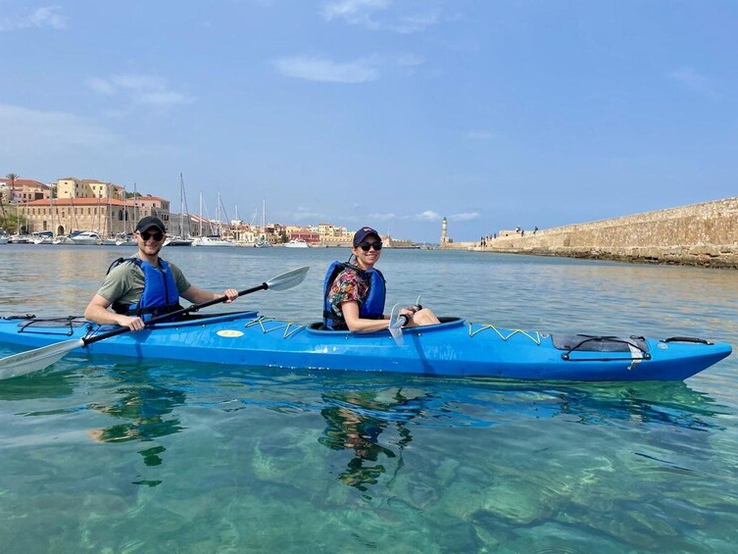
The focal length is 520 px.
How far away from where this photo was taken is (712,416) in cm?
467

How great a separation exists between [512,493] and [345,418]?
1658mm

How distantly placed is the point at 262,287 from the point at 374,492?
4298 millimetres

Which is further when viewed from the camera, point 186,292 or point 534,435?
point 186,292

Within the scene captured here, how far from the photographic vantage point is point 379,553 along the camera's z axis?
2595 millimetres

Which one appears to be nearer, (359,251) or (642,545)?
(642,545)

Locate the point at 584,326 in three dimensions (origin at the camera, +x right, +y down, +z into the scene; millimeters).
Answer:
(4180, 953, 10031)

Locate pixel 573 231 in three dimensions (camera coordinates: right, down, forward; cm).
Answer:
(2159, -474, 5454)

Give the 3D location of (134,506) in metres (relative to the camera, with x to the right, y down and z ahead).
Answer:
(-1.35, 1.32, 2.97)

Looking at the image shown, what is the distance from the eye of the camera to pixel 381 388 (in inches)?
210

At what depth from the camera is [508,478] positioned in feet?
11.1

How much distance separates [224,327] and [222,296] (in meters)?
0.39

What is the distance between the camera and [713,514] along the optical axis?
298 cm

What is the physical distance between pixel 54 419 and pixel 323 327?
285cm

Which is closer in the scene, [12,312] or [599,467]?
[599,467]

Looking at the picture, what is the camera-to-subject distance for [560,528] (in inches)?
111

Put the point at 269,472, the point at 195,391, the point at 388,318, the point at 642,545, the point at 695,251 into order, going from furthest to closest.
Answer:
1. the point at 695,251
2. the point at 388,318
3. the point at 195,391
4. the point at 269,472
5. the point at 642,545

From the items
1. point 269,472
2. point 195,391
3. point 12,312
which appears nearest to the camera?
point 269,472

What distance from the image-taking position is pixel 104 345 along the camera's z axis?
619 cm

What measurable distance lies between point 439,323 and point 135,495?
3.67 m

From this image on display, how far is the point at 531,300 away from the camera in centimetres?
1449

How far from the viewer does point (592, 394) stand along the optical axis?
17.0 feet

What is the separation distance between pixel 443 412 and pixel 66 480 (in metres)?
2.93
